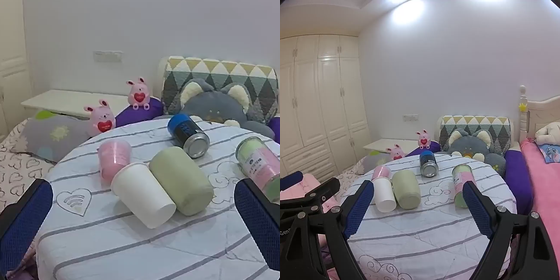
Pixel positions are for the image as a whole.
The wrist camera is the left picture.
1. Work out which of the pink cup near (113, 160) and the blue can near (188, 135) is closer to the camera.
It's the pink cup.
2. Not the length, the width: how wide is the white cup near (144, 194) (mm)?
Around 58 millimeters, I'd say.
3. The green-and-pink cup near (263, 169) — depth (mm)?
327 millimeters from the camera.
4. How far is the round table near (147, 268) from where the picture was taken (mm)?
I'd say 231 millimeters.
